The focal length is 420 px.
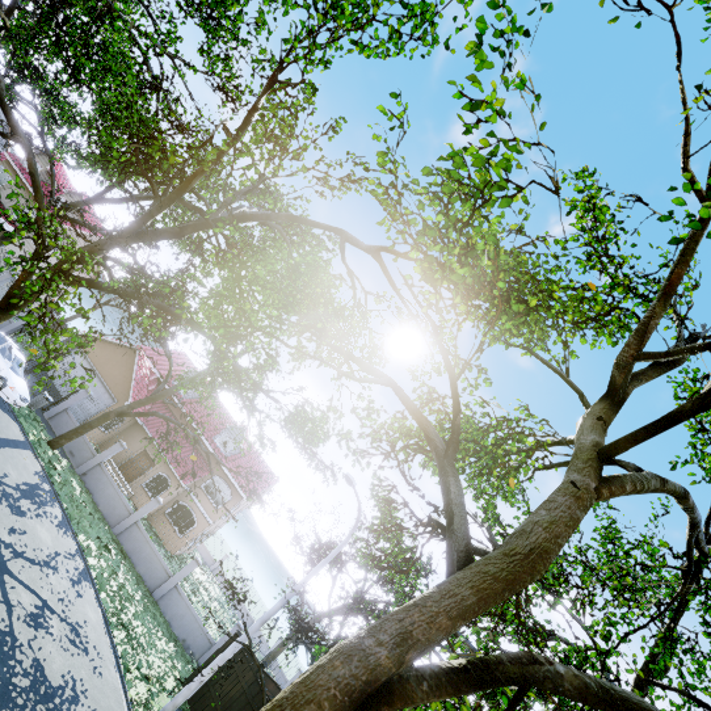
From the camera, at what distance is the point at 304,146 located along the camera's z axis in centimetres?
799

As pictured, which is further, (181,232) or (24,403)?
(24,403)

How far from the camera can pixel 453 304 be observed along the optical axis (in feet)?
21.0

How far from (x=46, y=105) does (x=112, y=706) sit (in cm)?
2486

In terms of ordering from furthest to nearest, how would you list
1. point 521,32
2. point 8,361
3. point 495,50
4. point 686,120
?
point 8,361 > point 686,120 > point 495,50 > point 521,32

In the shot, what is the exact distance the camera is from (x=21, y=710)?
25.5 feet

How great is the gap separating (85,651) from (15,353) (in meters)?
13.3

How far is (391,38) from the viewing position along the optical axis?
6.90m

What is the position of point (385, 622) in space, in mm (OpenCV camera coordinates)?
(248, 2371, 3812)

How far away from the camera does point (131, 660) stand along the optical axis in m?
13.4

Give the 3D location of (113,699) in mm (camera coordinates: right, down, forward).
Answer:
(-6494, 9178, 11068)

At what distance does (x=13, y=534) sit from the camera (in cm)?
1145

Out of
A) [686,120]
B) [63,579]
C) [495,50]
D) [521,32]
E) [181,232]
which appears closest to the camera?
[521,32]

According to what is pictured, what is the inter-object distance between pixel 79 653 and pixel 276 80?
14.6 metres

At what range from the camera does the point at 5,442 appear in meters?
15.0

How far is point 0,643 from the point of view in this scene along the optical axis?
8.32m

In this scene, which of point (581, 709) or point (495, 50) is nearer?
point (495, 50)

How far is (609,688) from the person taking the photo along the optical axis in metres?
3.95

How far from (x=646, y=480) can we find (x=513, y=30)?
5.40 m

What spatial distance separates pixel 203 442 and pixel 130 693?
21717 millimetres

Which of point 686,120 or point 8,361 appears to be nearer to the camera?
point 686,120

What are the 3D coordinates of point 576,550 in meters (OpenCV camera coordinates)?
(7.54, 6.68, 15.06)

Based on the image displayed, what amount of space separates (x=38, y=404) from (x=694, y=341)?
25.1 meters
